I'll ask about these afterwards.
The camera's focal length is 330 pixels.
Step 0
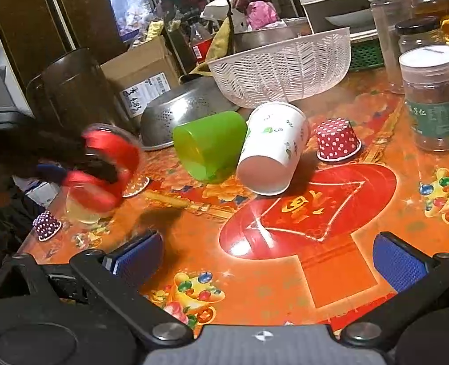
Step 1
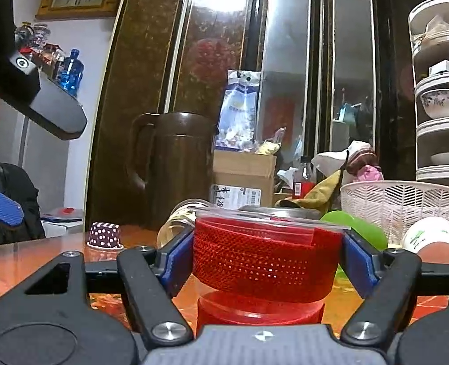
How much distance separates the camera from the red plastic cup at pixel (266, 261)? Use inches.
4.0 inches.
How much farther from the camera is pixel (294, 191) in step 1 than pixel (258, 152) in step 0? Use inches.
21.5 inches.
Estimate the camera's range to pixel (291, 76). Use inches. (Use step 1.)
52.4 inches.
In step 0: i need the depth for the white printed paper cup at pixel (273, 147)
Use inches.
11.6 inches.
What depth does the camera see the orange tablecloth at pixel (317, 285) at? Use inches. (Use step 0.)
8.3 inches.
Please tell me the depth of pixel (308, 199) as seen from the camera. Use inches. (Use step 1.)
30.7 inches.
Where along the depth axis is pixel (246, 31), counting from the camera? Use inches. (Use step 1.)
52.6 inches.
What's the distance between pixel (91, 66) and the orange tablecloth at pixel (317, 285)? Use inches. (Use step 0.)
25.9 inches.
